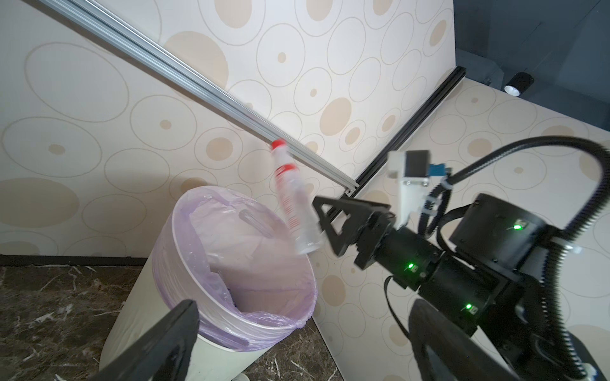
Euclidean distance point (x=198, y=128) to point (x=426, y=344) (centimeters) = 46
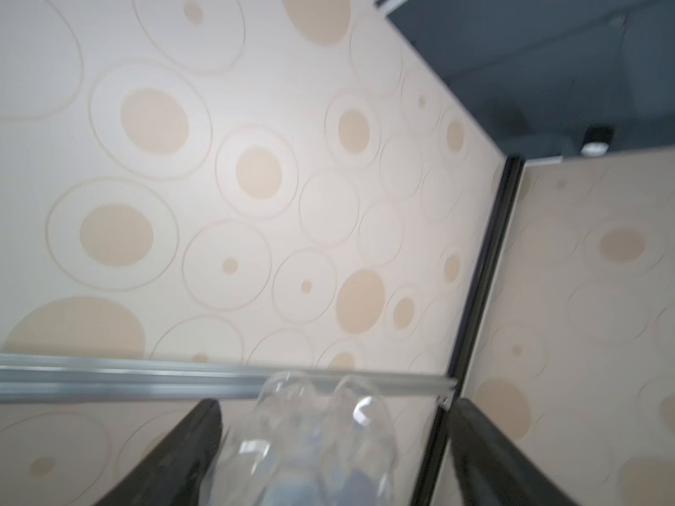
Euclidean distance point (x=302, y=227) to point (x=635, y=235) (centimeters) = 57
